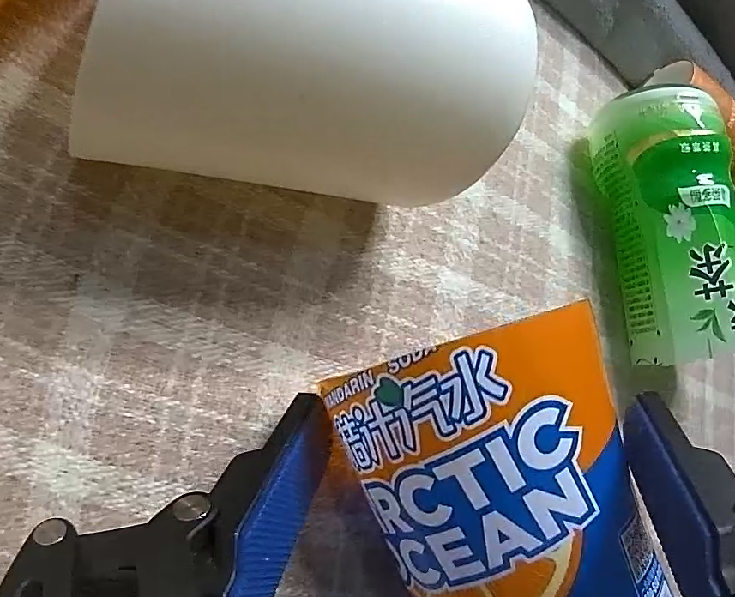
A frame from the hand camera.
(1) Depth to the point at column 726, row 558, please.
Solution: 0.059 m
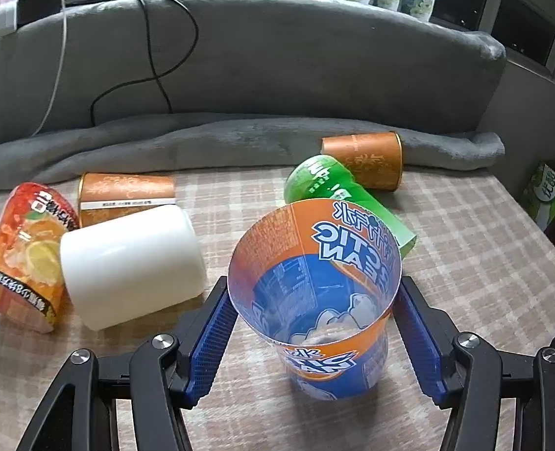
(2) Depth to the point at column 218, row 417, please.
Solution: 0.161 m
